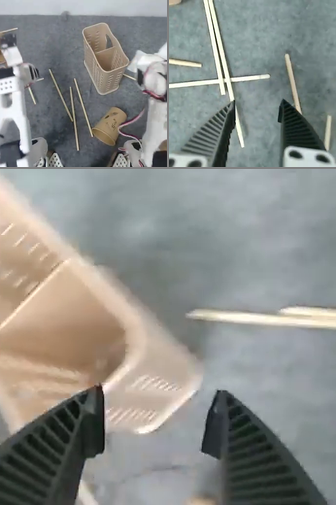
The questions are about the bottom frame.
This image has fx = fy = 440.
### Work out which of the surface at (305, 483) and the surface at (94, 498) is closer to the camera.
The surface at (305, 483).

### What's the z-distance of the surface at (292, 361) from the camera?
32.4 cm.

### Can you tell me whether the surface at (4, 175) or the surface at (275, 305) is closer to the camera?
The surface at (275, 305).

### Need depth of the surface at (206, 401) from the camera.
33.5 cm.

### what is distance of the surface at (178, 221) to the camera
37.0 cm.

### Can you estimate how far the surface at (292, 361) is from the surface at (178, 221)?
14.8 cm.

### Distance of the surface at (275, 305) relative to the surface at (305, 483)?
25.1 cm.

